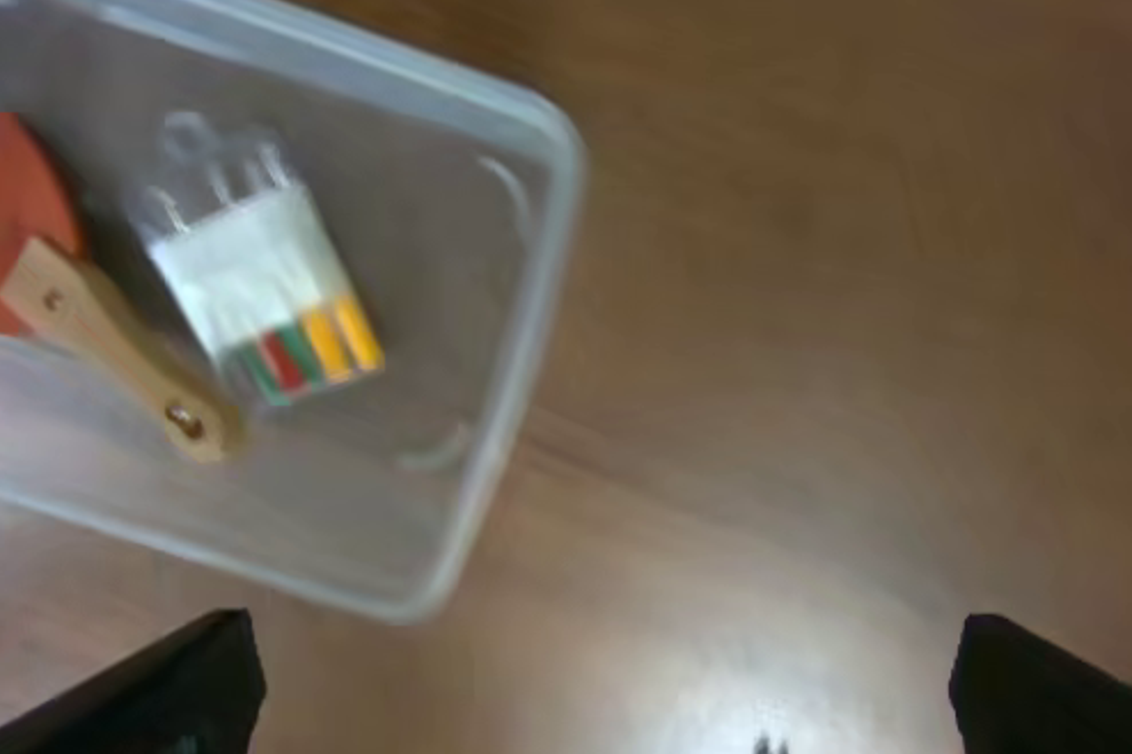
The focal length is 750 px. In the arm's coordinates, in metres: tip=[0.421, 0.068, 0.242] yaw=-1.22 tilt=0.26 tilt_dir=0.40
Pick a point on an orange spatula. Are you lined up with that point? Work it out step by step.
Orange spatula: pixel (1, 271)
Going straight down, the gripper lands at: (607, 360)
Offset right in the image ≈ -0.272 m
Offset up in the image ≈ 0.040 m
Image right, in the arm's axes = (cos(yaw), sin(yaw)) = (cos(-1.22), sin(-1.22)) = (0.344, -0.939)
Image up, in the arm's axes = (-sin(yaw), cos(yaw)) = (0.939, 0.344)
Move = offset right * image right + offset up * image up = -0.272 * (0.344, -0.939) + 0.040 * (0.939, 0.344) = (-0.056, 0.269) m
Target = tip + move = (0.421, 0.068) + (-0.056, 0.269) = (0.365, 0.337) m
Length of the move = sqrt((-0.056)^2 + 0.269^2) = 0.275 m
Lined up (within 0.02 m)? 0.275 >= 0.02, so no
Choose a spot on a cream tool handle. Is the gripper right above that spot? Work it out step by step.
Cream tool handle: pixel (63, 296)
Going straight down, the gripper lands at: (607, 360)
Offset right in the image ≈ -0.240 m
Offset up in the image ≈ 0.029 m
Image right, in the arm's axes = (cos(yaw), sin(yaw)) = (cos(-1.22), sin(-1.22)) = (0.344, -0.939)
Image up, in the arm's axes = (-sin(yaw), cos(yaw)) = (0.939, 0.344)
Move = offset right * image right + offset up * image up = -0.240 * (0.344, -0.939) + 0.029 * (0.939, 0.344) = (-0.055, 0.235) m
Target = tip + move = (0.421, 0.068) + (-0.055, 0.235) = (0.366, 0.303) m
Length of the move = sqrt((-0.055)^2 + 0.235^2) = 0.241 m
Lined up (within 0.02 m)? 0.241 >= 0.02, so no
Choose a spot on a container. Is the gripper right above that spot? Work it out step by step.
Container: pixel (92, 46)
Going straight down, the gripper lands at: (607, 360)
Offset right in the image ≈ -0.231 m
Offset up in the image ≈ 0.139 m
Image right, in the arm's axes = (cos(yaw), sin(yaw)) = (cos(-1.22), sin(-1.22)) = (0.344, -0.939)
Image up, in the arm's axes = (-sin(yaw), cos(yaw)) = (0.939, 0.344)
Move = offset right * image right + offset up * image up = -0.231 * (0.344, -0.939) + 0.139 * (0.939, 0.344) = (0.051, 0.265) m
Target = tip + move = (0.421, 0.068) + (0.051, 0.265) = (0.472, 0.333) m
Length of the move = sqrt(0.051^2 + 0.265^2) = 0.270 m
Lined up (within 0.02 m)? 0.270 >= 0.02, so no
